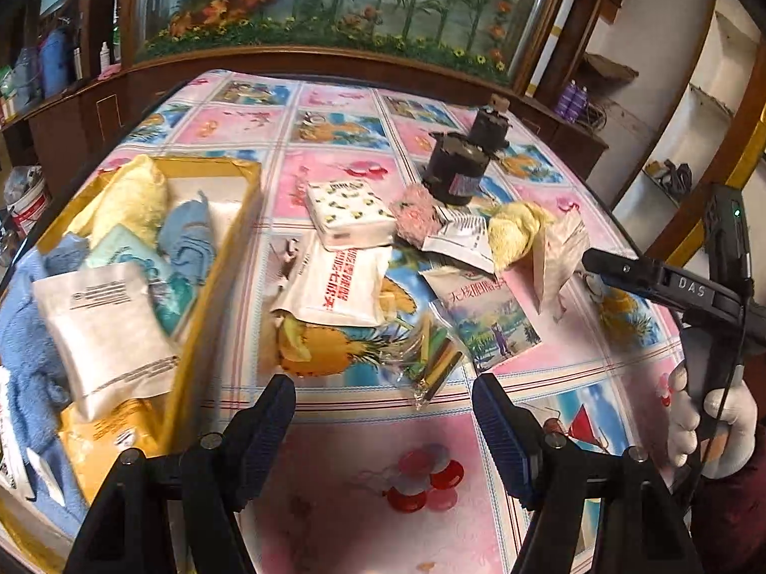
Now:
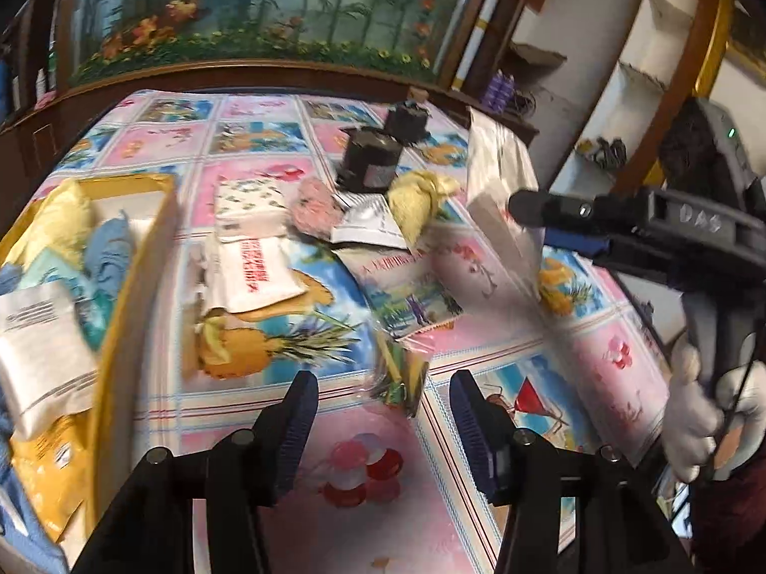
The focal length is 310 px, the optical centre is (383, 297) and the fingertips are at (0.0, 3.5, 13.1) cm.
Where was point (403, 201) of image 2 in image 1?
[502, 231]
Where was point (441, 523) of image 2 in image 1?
[486, 534]
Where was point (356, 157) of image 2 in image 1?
[443, 164]
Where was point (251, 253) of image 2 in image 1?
[346, 257]
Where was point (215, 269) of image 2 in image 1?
[303, 266]
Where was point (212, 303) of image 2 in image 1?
[297, 299]
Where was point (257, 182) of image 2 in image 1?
[351, 186]
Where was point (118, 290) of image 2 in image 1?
[196, 275]
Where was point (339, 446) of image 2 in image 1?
[408, 454]
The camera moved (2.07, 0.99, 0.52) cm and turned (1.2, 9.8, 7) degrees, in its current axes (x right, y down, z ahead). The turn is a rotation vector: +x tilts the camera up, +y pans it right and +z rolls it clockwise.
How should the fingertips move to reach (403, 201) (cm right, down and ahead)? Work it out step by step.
Same point in image 1: (502, 231)
Lens distortion: too large to triangulate
Depth by eye ≈ 25.7 cm
Right of the camera ≈ 1.7 cm
Down from the camera ≈ -8.2 cm
Offset = (right, down, depth) − fingertips = (1.7, -8.2, 25.7) − (0.0, 3.5, 13.1) = (1.7, -11.7, 12.6) cm
Between the fingers? no
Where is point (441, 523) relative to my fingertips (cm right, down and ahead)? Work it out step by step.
Same point in image 1: (486, 534)
Lens distortion: too large to triangulate
Depth by eye ≈ 13.0 cm
Right of the camera ≈ 3.1 cm
Down from the camera ≈ 12.0 cm
Offset = (right, down, depth) − fingertips = (3.1, 12.0, 13.0) − (0.0, 3.5, 13.1) = (3.1, 8.5, -0.1) cm
Between the fingers? no
